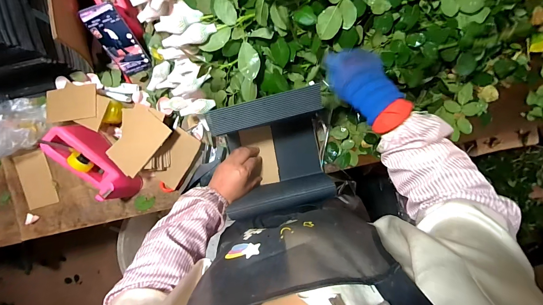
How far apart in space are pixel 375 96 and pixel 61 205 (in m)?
0.789

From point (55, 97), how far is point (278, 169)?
56.0 centimetres

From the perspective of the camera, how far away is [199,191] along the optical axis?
1.817 feet

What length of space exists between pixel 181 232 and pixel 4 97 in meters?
0.596

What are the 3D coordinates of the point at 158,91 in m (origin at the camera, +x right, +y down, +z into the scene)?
(-0.276, -0.149, 0.667)

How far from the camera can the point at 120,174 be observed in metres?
0.630

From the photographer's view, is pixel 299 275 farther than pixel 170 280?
No

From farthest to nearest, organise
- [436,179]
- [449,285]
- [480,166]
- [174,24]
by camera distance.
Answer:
[480,166] → [174,24] → [436,179] → [449,285]

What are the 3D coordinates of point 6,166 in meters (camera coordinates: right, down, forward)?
(-0.681, 0.036, 0.699)

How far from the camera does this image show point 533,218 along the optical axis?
1.272 metres

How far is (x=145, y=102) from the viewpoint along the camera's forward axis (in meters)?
0.677

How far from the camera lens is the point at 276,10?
19.49 inches

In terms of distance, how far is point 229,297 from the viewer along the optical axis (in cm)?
28.7

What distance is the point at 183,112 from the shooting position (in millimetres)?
602

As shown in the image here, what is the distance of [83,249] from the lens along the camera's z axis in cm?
160.9

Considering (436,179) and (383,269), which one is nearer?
(383,269)

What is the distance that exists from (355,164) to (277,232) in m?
0.397

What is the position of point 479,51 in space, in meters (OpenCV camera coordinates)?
(0.433, -0.211, 0.567)

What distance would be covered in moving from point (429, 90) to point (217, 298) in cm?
65.2

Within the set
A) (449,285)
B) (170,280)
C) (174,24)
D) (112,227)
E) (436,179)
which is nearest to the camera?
(449,285)

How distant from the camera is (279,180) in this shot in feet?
2.178

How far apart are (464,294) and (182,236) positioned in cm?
41.1

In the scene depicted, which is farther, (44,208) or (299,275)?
(44,208)
